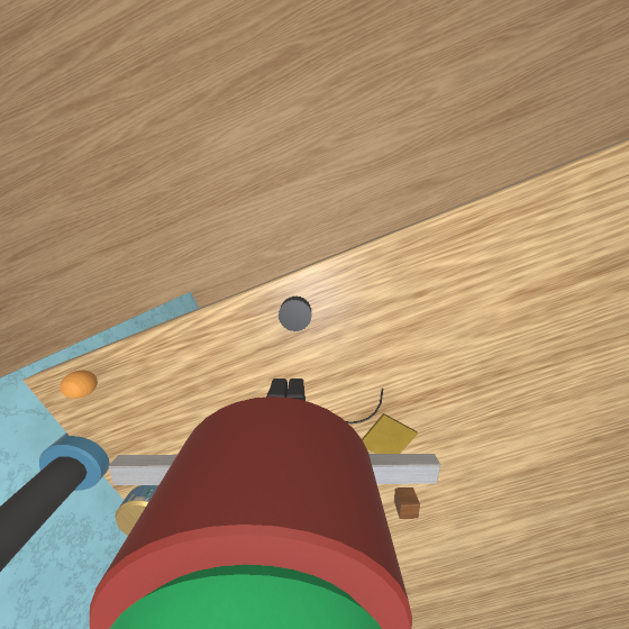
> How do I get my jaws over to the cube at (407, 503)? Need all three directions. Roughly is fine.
17 cm to the right, 32 cm down, 17 cm forward
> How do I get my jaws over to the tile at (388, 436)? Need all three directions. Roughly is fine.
13 cm to the right, 21 cm down, 19 cm forward
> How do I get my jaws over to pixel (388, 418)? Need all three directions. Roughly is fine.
13 cm to the right, 18 cm down, 19 cm forward
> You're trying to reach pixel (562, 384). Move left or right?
right
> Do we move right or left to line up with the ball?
left
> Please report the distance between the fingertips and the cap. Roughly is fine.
17 cm
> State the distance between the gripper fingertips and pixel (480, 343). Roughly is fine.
32 cm
